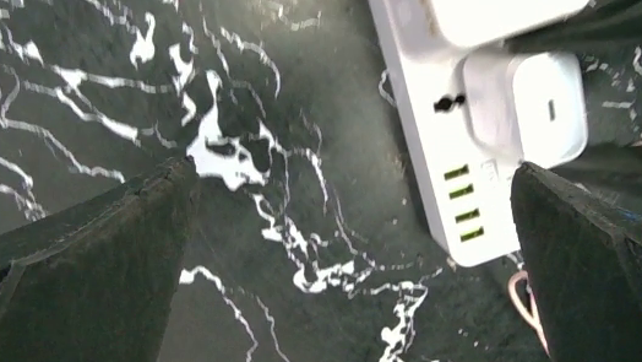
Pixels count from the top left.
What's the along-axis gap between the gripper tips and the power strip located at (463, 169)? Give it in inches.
2.0 in
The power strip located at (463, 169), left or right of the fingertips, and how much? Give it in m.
0.049 m right
